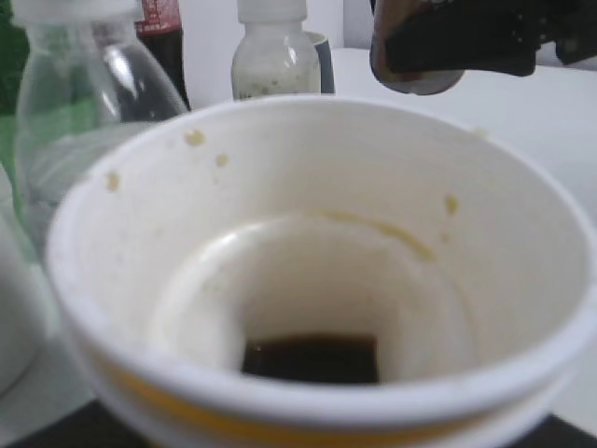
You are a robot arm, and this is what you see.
the spot at pixel (570, 149) camera depth ... 37.4 centimeters
the spot at pixel (30, 112) camera depth ... 13.2 centimeters
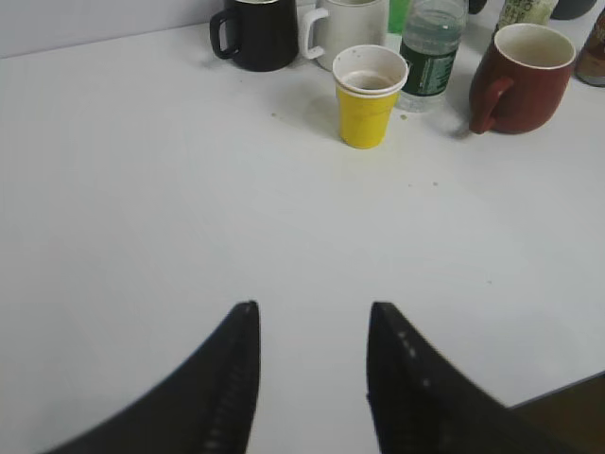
the spot at pixel (366, 224) camera depth ... 42.9 centimeters
the spot at pixel (30, 351) camera depth ... 35.5 centimeters
